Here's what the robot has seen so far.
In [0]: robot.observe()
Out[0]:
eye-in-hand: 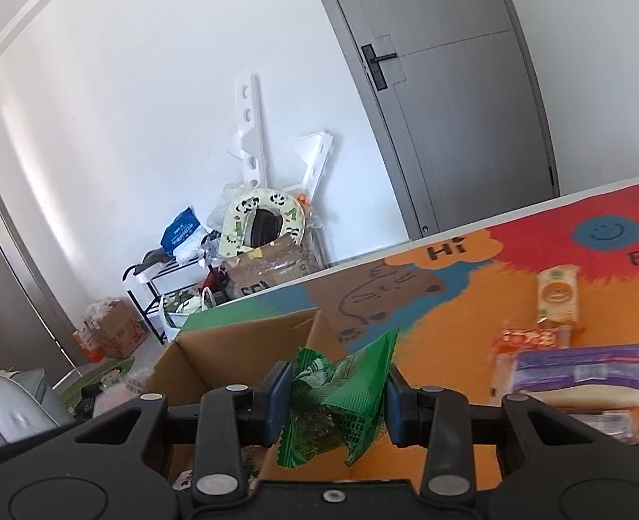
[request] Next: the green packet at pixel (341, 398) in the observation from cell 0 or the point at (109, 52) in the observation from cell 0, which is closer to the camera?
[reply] the green packet at pixel (341, 398) in the observation from cell 0
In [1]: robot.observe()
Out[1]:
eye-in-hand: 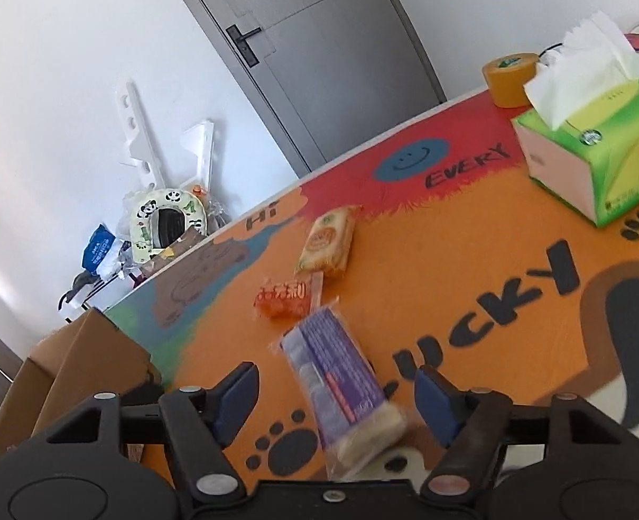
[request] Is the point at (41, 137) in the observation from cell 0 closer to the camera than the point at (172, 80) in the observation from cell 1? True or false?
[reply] false
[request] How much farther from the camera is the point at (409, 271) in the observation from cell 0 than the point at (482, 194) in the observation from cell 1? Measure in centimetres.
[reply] 18 centimeters
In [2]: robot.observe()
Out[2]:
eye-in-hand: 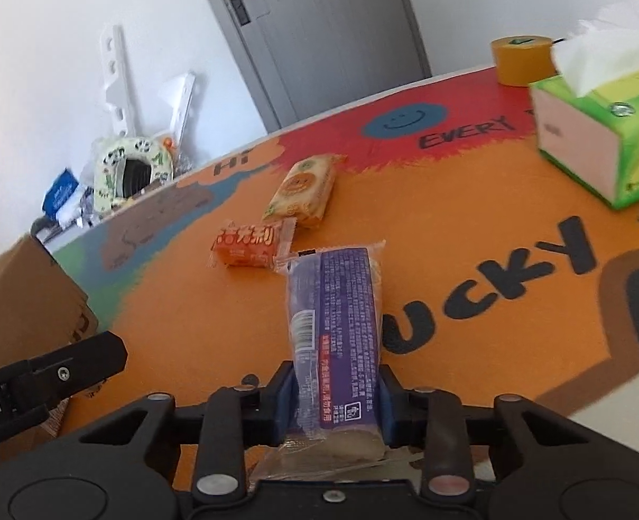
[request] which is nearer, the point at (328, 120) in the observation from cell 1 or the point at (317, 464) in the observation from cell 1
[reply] the point at (317, 464) in the observation from cell 1
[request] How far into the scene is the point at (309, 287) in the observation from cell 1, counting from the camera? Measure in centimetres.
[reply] 31 centimeters
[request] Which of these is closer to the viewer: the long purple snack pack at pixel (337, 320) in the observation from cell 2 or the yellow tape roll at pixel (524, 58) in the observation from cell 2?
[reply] the long purple snack pack
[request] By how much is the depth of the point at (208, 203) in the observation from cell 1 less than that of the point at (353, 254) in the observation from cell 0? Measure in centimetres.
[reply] 34 centimeters
